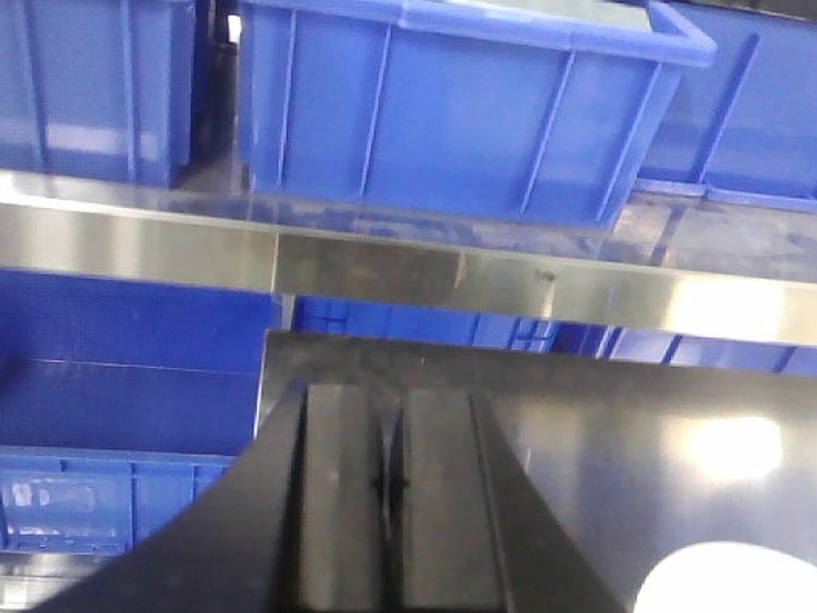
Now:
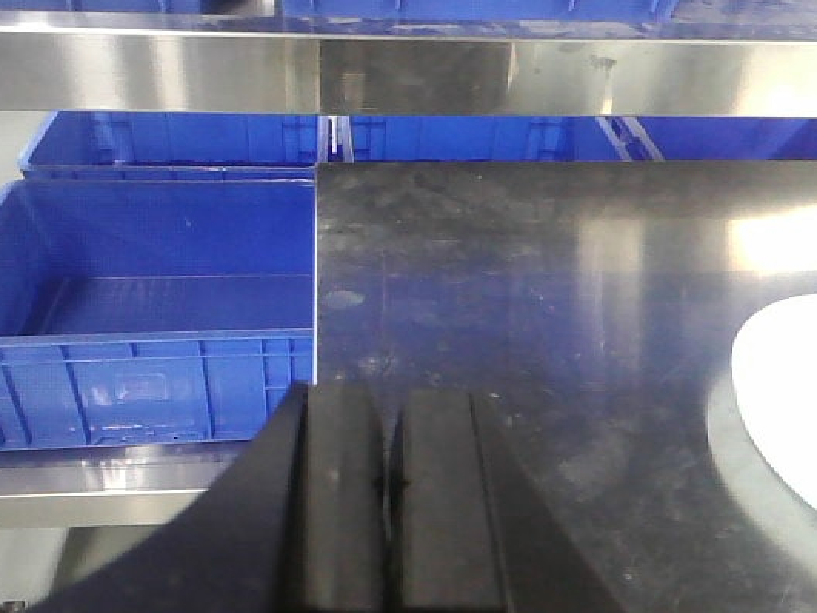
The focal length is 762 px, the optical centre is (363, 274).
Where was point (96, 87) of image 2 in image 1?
[54, 251]
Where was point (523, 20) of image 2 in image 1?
[477, 223]
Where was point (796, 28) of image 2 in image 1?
[726, 258]
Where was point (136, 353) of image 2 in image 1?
[64, 468]
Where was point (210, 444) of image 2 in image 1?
hidden
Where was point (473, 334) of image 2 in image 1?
hidden
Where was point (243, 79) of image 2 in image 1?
[203, 257]
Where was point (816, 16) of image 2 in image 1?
[746, 235]
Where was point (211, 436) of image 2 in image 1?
hidden
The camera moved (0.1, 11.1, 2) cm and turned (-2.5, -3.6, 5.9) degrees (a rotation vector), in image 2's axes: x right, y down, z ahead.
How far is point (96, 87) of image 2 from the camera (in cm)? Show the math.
In image 1: (54, 251)
Lens distortion: small
Corrected for the turn = (54, 251) rotated by (2.5, 3.6, -5.9) degrees = (106, 247)
Shift in y = 247 - 87 = 160 px
Pixels from centre = 247 - 274 = -27 px
Depth = (focal length * move down - pixels from centre * move ahead) / shift = (762 * 11.1 - (-27) * 2) / 160 = (8458.2 - (-54)) / 160 = 8512.2 / 160 = 53.2 cm
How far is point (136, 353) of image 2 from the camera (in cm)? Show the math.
In image 1: (64, 468)
Lens distortion: small
Corrected for the turn = (64, 468) rotated by (2.5, 3.6, -5.9) degrees = (140, 456)
Shift in y = 456 - 353 = 103 px
Pixels from centre = 456 - 274 = 182 px
Depth = (focal length * move down - pixels from centre * move ahead) / shift = (762 * 11.1 - 182 * 2) / 103 = (8458.2 - 364) / 103 = 8094.2 / 103 = 78.6 cm
